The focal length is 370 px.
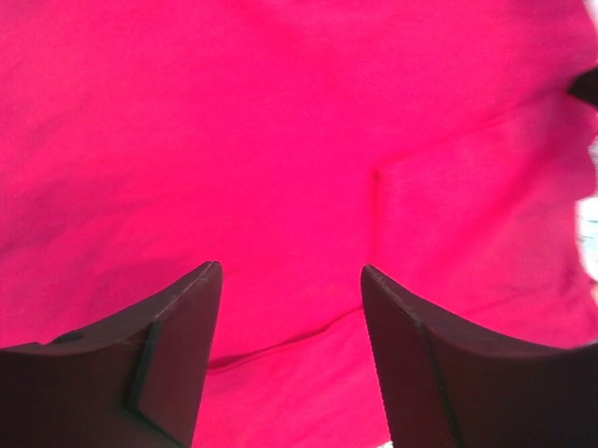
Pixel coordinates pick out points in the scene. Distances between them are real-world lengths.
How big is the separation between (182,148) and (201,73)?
0.038 m

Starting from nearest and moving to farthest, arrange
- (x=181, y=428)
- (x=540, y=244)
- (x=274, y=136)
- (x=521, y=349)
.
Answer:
(x=521, y=349), (x=181, y=428), (x=274, y=136), (x=540, y=244)

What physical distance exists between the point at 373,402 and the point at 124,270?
0.193 m

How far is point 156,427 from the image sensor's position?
84 mm

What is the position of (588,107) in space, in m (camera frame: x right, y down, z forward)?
(0.240, -0.097, 0.292)

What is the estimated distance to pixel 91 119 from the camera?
16.7cm

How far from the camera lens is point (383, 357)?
0.114 meters

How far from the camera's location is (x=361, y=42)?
210 millimetres

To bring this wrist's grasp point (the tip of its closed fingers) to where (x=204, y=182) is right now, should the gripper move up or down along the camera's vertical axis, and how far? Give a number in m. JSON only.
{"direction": "up", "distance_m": 0.041}

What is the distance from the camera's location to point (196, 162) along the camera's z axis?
0.188 metres

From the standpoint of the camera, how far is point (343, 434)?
0.833ft

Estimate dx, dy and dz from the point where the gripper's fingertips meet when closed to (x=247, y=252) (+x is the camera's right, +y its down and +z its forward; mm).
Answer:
(-24, -4, 58)

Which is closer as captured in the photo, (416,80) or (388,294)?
(388,294)

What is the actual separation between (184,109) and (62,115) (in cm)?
5.4

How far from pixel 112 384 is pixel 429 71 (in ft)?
0.793

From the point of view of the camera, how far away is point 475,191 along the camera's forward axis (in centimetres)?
26.2

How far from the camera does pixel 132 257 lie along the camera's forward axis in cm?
18.5

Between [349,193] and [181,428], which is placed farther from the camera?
[349,193]

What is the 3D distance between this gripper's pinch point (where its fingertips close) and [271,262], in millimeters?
66

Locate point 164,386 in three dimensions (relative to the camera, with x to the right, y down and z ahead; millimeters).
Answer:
(-31, 39, 89)

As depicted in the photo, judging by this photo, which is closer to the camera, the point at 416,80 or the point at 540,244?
the point at 416,80

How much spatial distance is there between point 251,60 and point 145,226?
0.332ft

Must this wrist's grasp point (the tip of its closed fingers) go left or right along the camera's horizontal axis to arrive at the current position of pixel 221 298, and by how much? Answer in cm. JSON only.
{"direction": "left", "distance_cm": 3.8}

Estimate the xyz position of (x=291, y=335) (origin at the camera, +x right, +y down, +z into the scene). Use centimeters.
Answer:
(0.0, 6.7, 22.8)

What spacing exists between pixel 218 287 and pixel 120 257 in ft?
0.211

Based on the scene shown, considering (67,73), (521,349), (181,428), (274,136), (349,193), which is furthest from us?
(349,193)

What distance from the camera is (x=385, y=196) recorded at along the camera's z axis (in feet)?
0.770
